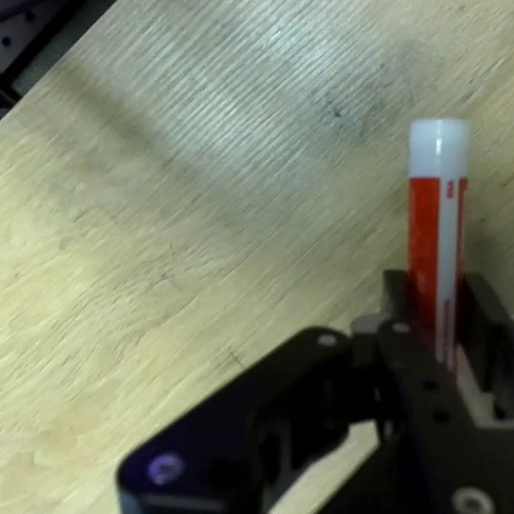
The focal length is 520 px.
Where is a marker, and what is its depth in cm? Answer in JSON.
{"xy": [437, 141], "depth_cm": 15.6}
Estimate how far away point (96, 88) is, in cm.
29.5
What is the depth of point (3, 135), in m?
0.303
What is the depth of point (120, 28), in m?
0.289
